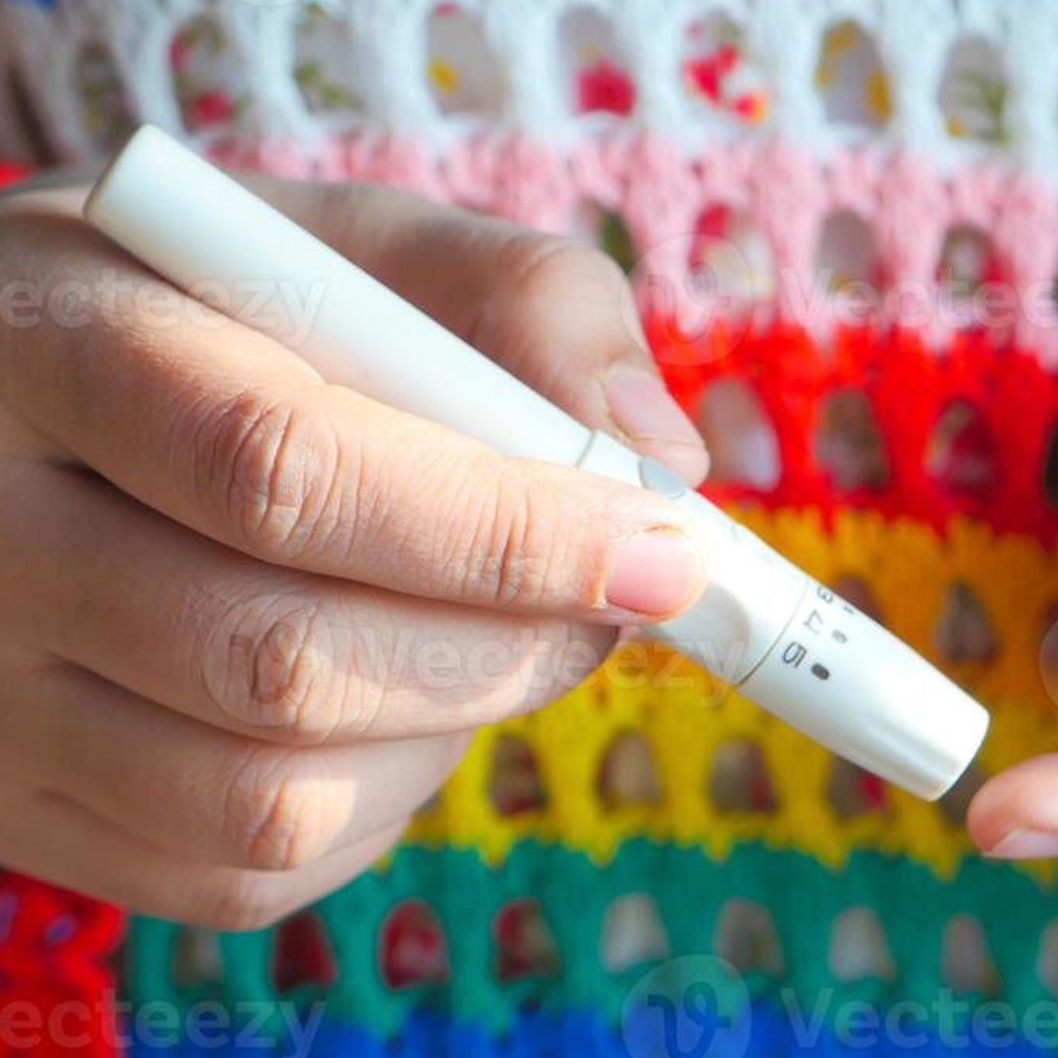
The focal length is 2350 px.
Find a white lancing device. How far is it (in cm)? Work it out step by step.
Location: (517, 418)
Edges: (115, 161), (969, 765)
Apparent size = sqrt((969 - 115)**2 + (765 - 161)**2) = 1046 px
Actual size ~ 11.0 cm
Depth = focal length * actual size / apparent size = 2350 * 11.0 / 1046 = 24.7 cm
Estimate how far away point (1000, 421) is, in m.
0.30
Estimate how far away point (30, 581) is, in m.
0.25
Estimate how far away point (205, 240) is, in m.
0.24
